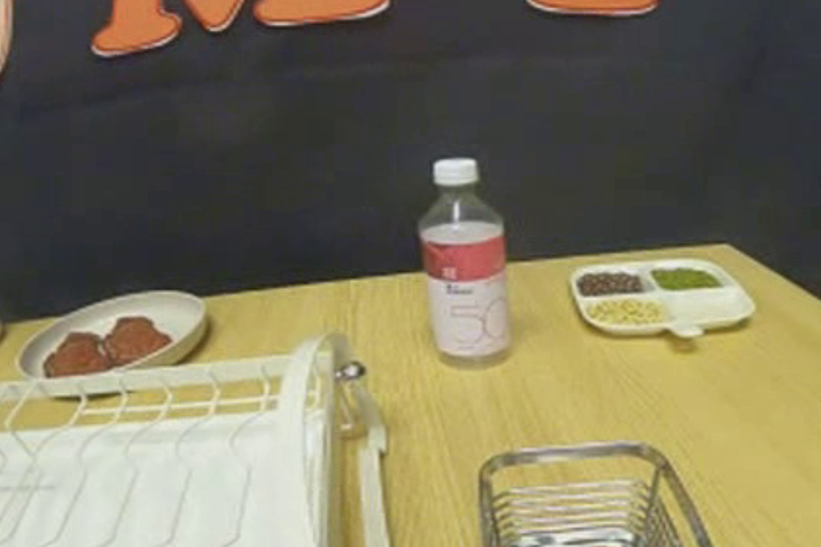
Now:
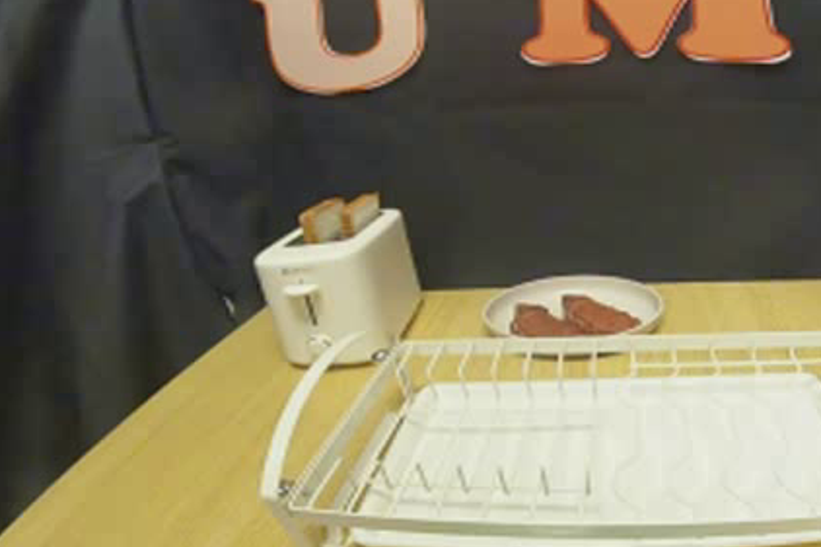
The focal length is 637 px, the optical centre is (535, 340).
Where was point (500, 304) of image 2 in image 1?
[47, 336]
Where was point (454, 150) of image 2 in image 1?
[42, 161]
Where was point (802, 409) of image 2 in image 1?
[309, 453]
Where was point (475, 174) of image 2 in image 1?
[57, 186]
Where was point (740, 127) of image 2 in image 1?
[324, 99]
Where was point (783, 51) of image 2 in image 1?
[377, 3]
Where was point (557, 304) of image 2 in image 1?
[109, 330]
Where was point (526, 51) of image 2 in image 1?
[96, 43]
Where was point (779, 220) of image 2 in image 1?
[381, 206]
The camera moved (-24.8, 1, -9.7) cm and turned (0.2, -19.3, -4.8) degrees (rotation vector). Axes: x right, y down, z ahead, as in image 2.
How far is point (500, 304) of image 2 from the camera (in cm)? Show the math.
In image 1: (47, 336)
Lens distortion: too large to triangulate
Depth: about 75.7 cm
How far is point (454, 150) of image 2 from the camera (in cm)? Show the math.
In image 1: (42, 161)
Lens distortion: too large to triangulate
Depth: about 82.7 cm
